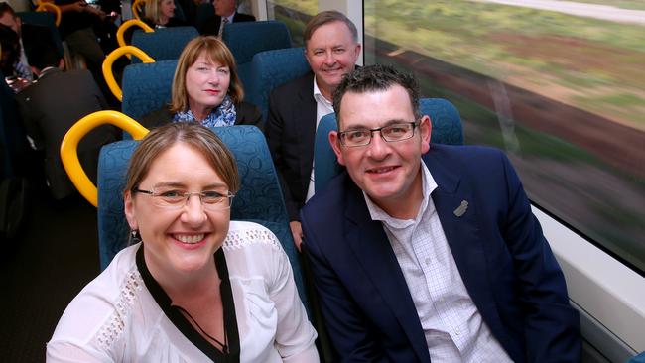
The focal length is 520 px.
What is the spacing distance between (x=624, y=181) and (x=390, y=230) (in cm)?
66

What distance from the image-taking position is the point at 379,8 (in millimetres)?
2955

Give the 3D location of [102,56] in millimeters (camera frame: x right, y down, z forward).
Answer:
(-2138, -1221, 5059)

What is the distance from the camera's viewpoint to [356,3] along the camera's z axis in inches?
119

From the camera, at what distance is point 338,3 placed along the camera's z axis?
3.10m

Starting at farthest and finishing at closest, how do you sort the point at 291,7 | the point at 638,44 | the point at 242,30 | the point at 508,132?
the point at 291,7 → the point at 242,30 → the point at 508,132 → the point at 638,44

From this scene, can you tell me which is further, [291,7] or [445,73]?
[291,7]

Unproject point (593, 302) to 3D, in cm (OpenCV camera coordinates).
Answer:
(71, 32, 136)

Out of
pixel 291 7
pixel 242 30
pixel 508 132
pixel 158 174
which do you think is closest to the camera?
pixel 158 174

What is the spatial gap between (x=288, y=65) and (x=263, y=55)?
132 millimetres

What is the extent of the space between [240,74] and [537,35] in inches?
88.4

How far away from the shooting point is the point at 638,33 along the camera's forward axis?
128cm

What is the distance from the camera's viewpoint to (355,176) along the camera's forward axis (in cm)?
128

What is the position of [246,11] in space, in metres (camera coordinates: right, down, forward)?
(-0.85, -1.91, 5.85)

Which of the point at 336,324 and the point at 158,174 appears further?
the point at 336,324

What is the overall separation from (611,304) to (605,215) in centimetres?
29

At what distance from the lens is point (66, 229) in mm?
3229

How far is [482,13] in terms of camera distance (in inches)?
78.7

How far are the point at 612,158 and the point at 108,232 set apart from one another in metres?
1.34

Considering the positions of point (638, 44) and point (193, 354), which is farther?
point (638, 44)

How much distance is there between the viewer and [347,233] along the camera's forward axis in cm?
133

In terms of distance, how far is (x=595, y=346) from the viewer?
138 cm

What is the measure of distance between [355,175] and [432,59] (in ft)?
4.59
